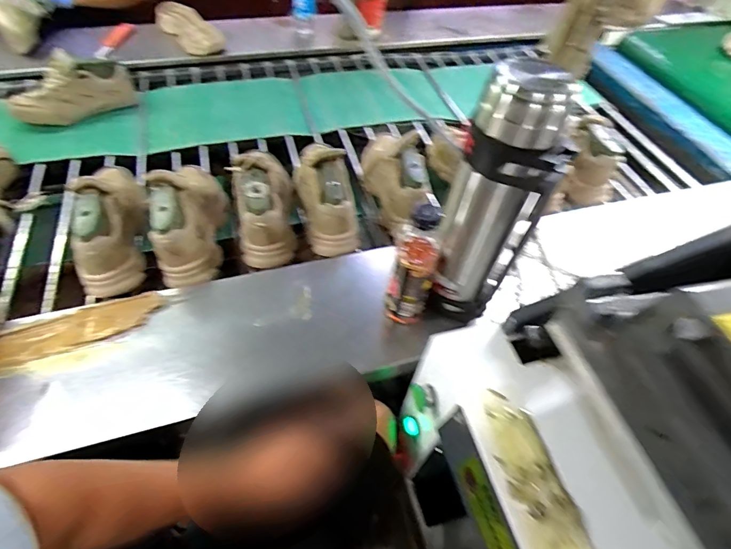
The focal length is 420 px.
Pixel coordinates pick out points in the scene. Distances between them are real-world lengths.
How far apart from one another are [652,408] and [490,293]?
332mm

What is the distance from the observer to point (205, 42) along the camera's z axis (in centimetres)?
112.2

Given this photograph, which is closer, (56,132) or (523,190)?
(523,190)

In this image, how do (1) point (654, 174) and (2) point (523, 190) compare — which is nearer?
(2) point (523, 190)

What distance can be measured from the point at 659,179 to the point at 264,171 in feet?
3.116

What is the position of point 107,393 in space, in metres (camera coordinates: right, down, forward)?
(-0.374, 0.172, 0.604)

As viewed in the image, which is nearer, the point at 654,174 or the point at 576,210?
the point at 576,210

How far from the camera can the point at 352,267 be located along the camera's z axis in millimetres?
780

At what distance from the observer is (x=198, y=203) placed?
0.759 m

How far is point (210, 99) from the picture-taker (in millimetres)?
1143

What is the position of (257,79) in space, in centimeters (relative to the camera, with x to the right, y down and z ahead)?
(-30.7, -55.7, 119.1)

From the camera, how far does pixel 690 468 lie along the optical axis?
34.5 cm

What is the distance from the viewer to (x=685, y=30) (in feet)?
4.990

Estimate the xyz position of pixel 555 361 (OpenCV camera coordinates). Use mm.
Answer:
(236, 109, 520)

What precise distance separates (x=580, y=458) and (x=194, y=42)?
1.257 m

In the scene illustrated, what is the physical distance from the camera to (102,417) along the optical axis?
589mm

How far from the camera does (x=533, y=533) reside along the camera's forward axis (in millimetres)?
409

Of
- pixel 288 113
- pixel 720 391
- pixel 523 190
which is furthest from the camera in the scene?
pixel 288 113

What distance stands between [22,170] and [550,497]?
1.077 metres

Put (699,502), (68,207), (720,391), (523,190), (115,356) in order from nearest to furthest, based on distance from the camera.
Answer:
(720,391)
(699,502)
(523,190)
(115,356)
(68,207)

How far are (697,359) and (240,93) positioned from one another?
47.25 inches

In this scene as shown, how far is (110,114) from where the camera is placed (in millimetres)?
985

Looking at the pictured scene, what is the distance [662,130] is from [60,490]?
1488 millimetres
